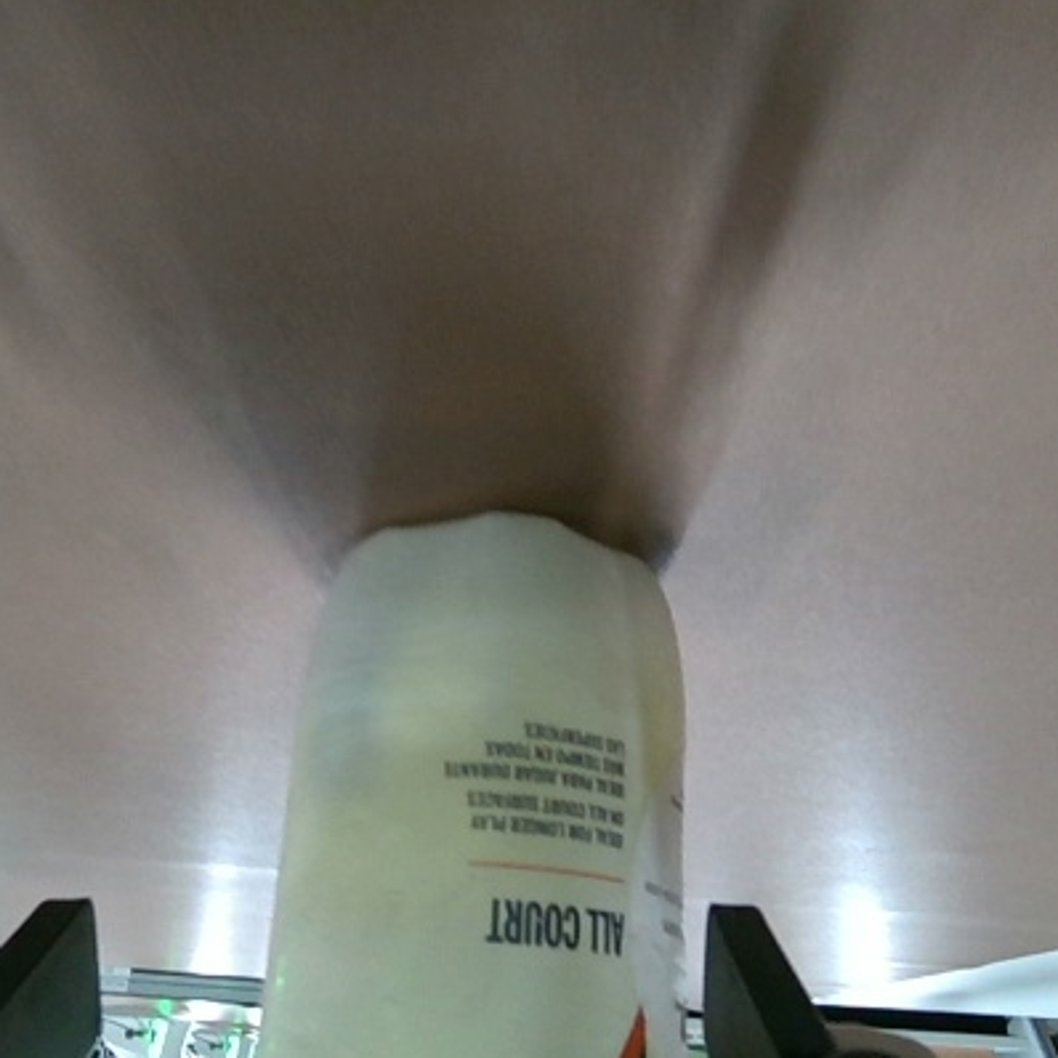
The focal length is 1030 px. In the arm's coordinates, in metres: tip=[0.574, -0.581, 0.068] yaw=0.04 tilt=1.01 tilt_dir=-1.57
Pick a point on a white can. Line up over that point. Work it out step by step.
White can: pixel (471, 1011)
Spot straight below the gripper: (428, 539)
Error right in the picture ≈ 0.012 m
Error up in the picture ≈ 0.019 m (measured parallel to the ground, though from here the point appears below the landing spot)
Picture right, in the arm's axes = (cos(yaw), sin(yaw)) = (cos(0.04), sin(0.04)) = (0.999, 0.040)
Picture up, in the arm's axes = (-sin(yaw), cos(yaw)) = (-0.040, 0.999)
Move = error right × picture right + error up × picture up = 0.012 × (0.999, 0.040) + 0.019 × (-0.040, 0.999) = (0.011, 0.019) m
Goal = tip + move = (0.574, -0.581) + (0.011, 0.019) = (0.585, -0.562) m
Distance to move = √(0.011² + 0.019²) = 0.022 m
Already lined up (within 0.02 m)? 0.022 ≥ 0.02, so no
